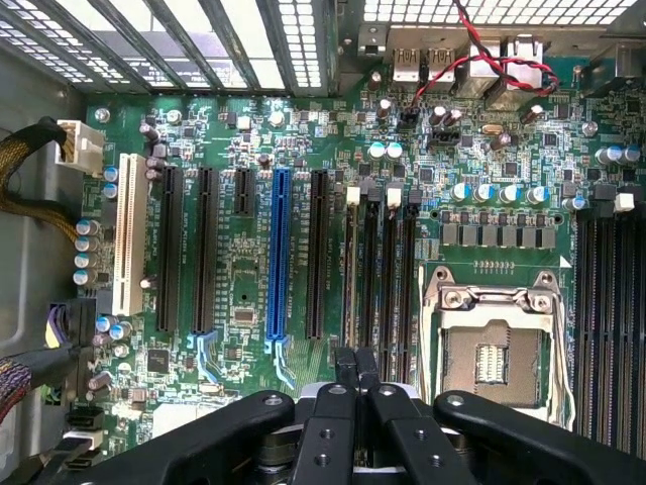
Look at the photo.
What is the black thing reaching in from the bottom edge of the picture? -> A robot gripper
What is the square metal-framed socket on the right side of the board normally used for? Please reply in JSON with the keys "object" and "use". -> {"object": "processor socket", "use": "holding and connecting a computer's processor"}
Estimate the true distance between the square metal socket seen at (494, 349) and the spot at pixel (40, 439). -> Approximately 24.9 cm.
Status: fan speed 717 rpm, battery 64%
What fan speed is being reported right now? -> 717 rpm
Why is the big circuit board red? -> It isn't red; it's green.
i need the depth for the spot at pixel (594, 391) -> Approximately 20.9 cm.
